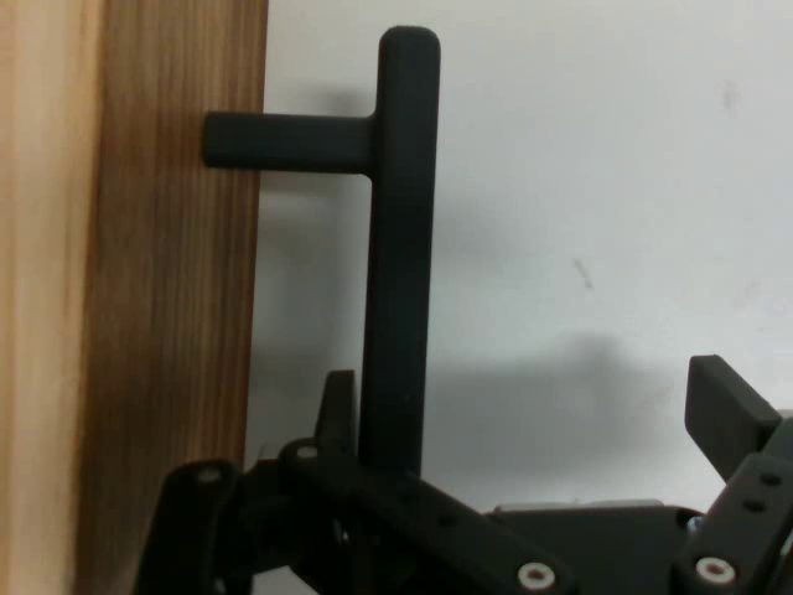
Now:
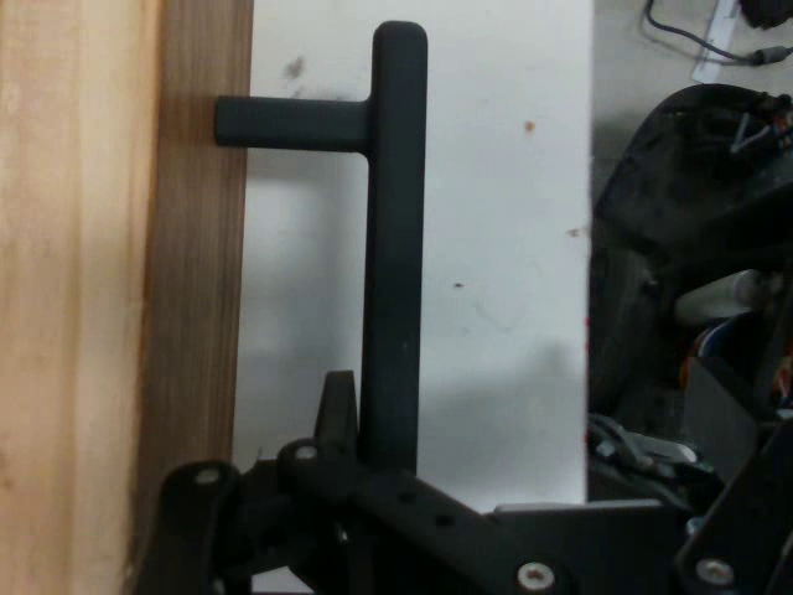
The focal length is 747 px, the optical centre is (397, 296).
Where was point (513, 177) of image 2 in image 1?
out of view
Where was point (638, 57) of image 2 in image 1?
out of view
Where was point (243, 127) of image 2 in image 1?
moved
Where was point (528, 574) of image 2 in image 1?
on the gripper
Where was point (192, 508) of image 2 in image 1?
on the gripper
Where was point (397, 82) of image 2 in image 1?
moved
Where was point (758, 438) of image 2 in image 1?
on the gripper
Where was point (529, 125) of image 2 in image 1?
out of view
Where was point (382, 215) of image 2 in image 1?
moved
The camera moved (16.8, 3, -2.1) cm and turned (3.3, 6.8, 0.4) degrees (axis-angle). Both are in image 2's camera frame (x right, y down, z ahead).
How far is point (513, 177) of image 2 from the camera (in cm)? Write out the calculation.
Match in image 1: out of view, so can't triangulate
Estimated depth: about 26.5 cm
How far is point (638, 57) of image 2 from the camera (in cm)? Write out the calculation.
Match in image 1: out of view, so can't triangulate
Estimated depth: about 92.4 cm
